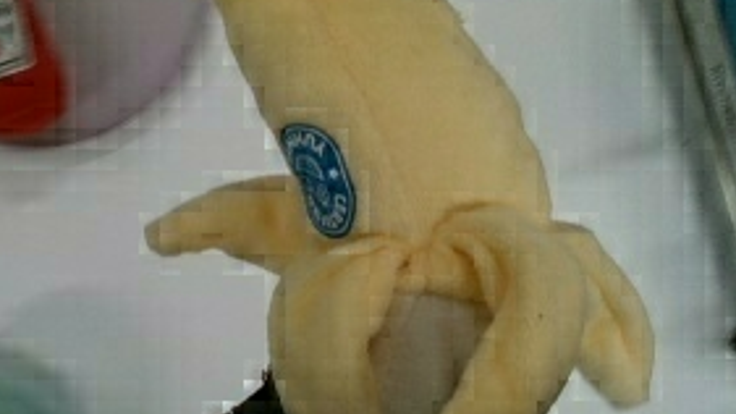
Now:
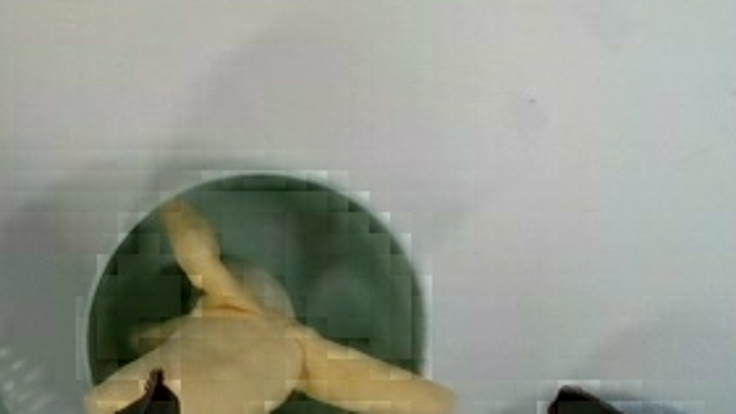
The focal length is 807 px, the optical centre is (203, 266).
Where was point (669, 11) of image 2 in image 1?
out of view
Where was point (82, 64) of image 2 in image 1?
out of view
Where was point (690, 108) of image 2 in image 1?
out of view
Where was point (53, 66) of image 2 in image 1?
out of view
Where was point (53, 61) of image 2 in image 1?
out of view
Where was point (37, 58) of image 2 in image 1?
out of view
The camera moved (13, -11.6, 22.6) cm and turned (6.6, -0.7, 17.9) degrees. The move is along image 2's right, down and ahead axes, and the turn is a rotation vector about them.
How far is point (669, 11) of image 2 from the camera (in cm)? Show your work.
In image 1: out of view, so can't triangulate
Depth by eye ≈ 36.9 cm
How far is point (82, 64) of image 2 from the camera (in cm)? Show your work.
In image 1: out of view, so can't triangulate
Depth by eye ≈ 37.5 cm
